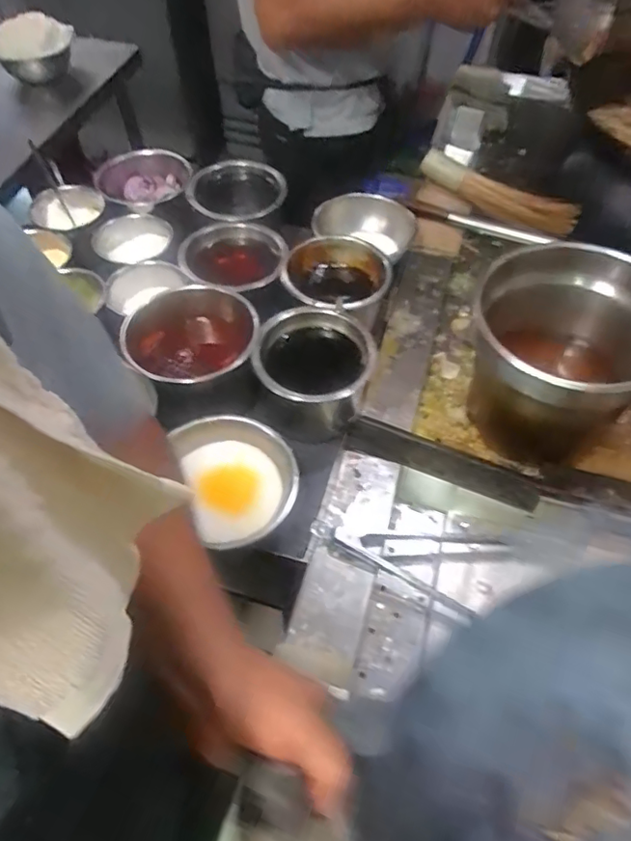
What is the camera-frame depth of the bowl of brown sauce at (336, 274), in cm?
82.4
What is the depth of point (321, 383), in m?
0.689
